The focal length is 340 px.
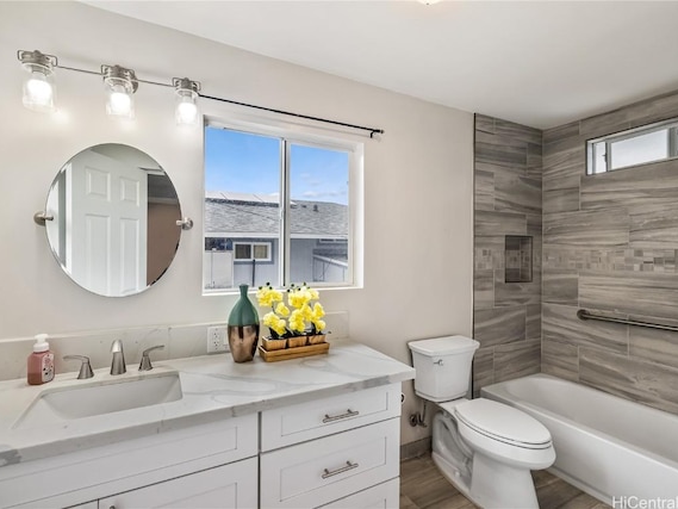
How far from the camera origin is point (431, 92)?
6.91ft

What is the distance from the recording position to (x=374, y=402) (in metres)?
1.36

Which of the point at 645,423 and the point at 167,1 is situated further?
the point at 645,423

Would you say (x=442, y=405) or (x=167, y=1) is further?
(x=442, y=405)

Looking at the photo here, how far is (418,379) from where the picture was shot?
2.09m

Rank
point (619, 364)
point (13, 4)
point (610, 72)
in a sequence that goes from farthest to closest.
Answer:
point (619, 364) > point (610, 72) > point (13, 4)

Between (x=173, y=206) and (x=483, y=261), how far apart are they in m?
2.04

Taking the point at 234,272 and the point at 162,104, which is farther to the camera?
the point at 234,272

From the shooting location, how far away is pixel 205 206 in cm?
167

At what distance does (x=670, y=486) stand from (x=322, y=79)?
103 inches

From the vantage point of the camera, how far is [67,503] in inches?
34.6

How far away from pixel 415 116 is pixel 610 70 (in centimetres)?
104

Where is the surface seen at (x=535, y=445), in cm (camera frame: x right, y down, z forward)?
(92, 90, 162)

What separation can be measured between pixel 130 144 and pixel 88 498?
127 cm

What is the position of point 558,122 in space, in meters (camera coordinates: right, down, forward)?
(1.66, -1.00, 2.61)

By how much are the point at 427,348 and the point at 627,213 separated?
1.65 meters

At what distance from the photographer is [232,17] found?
1.43 m

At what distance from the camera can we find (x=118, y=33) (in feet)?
4.57

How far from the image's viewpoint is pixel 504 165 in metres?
2.56

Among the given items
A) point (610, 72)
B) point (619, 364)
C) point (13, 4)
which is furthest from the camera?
point (619, 364)

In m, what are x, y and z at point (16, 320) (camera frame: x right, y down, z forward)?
(-1.22, 0.25, 1.24)

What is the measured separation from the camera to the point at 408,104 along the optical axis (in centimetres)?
214

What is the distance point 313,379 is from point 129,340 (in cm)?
80
